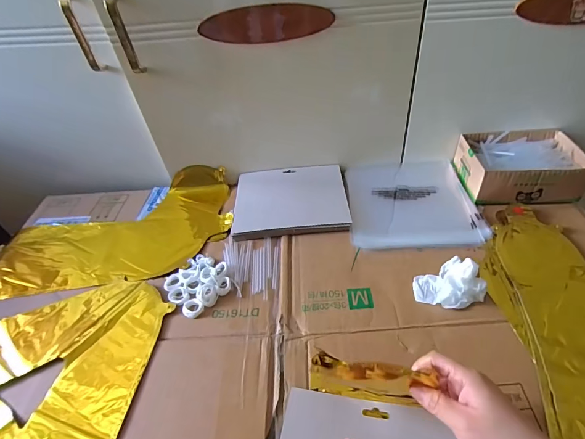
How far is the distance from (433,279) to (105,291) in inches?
18.45

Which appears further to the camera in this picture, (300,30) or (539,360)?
(300,30)

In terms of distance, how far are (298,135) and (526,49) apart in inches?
17.82

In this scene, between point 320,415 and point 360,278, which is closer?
point 320,415

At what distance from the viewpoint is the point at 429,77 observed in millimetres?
670

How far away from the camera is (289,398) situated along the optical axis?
388 millimetres

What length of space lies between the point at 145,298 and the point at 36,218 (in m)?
0.347

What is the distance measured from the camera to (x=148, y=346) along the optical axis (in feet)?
1.483

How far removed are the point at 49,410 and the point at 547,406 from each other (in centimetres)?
55.1

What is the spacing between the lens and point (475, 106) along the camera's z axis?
678 mm

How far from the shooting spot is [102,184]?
1181mm

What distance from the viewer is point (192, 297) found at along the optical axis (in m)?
0.499

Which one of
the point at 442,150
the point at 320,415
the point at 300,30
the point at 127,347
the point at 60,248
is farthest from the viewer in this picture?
the point at 442,150

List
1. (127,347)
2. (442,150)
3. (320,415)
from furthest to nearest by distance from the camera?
(442,150), (127,347), (320,415)

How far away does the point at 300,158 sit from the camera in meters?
0.705

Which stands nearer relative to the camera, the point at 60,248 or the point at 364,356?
the point at 364,356

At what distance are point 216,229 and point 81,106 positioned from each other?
0.834 m

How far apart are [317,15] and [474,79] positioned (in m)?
0.362

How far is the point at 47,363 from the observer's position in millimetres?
450

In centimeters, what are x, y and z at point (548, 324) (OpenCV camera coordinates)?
(32.2, 13.2, 41.2)

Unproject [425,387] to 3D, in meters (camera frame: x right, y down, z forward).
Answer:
(0.122, 0.153, 0.305)

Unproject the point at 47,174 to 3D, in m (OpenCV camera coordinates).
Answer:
(-0.689, -0.128, 1.023)

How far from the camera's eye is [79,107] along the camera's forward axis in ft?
3.671
